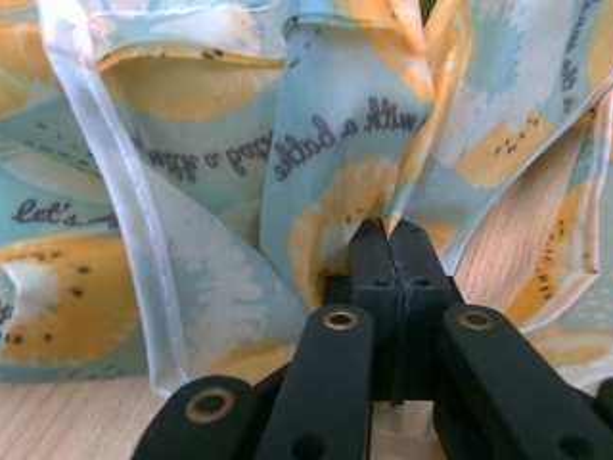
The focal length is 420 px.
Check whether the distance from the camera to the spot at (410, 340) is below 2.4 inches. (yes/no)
No
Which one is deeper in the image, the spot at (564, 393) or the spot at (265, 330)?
spot at (265, 330)
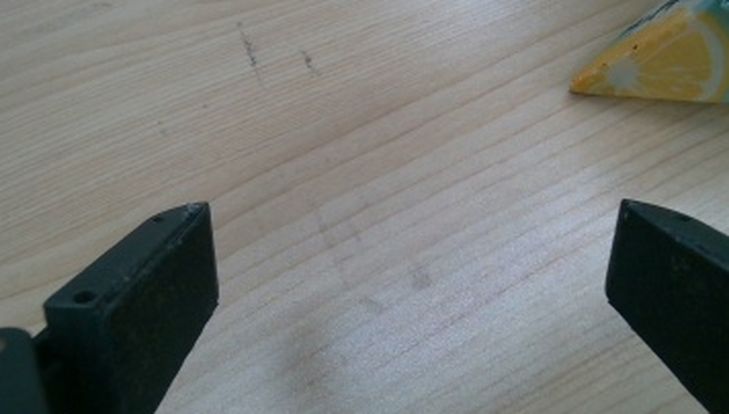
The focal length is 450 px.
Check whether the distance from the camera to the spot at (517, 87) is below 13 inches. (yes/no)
Yes
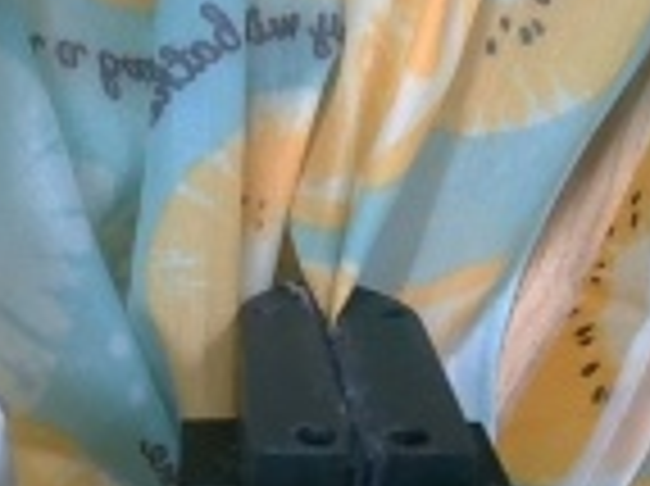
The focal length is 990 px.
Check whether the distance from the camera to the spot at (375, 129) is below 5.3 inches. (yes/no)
Yes
